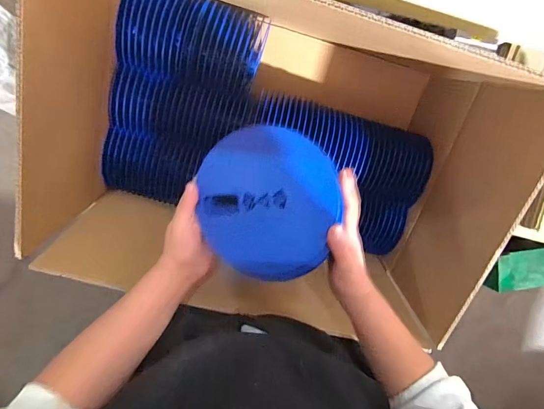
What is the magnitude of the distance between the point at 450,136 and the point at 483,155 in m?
0.097

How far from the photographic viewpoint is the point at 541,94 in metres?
0.483

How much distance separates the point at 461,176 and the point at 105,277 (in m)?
0.725

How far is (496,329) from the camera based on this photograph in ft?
5.616

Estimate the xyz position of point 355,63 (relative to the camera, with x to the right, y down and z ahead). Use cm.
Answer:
(19.4, -32.8, 80.1)

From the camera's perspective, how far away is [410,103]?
808 millimetres

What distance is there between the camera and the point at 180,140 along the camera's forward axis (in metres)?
0.656

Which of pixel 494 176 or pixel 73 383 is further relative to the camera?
pixel 494 176

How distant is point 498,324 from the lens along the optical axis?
5.577 feet

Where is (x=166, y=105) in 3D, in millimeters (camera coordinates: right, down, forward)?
(-192, -180, 627)

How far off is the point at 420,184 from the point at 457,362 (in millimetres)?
1648

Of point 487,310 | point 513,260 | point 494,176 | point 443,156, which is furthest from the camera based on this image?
point 487,310

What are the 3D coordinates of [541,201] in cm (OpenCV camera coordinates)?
(70.9, -0.7, 90.8)

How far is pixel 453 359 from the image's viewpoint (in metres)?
1.886

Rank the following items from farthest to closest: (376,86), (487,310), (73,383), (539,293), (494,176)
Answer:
(487,310), (539,293), (376,86), (494,176), (73,383)

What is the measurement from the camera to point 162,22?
0.572 metres

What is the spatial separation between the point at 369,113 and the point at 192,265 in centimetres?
61.7

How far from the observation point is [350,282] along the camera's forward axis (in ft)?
1.330

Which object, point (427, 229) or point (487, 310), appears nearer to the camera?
point (427, 229)

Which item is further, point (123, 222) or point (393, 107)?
point (393, 107)

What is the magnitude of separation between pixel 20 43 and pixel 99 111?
0.227m

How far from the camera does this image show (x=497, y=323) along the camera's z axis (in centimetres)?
170.1

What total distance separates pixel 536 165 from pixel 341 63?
47.9 cm
